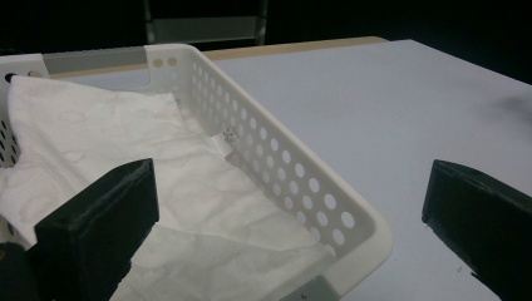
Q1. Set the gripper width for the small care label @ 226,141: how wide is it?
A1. The small care label @ 226,141 is approximately 1.9 cm in width.

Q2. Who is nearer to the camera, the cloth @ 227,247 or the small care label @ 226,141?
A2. Looking at the cloth @ 227,247 and the small care label @ 226,141, the camera sits closer to the cloth.

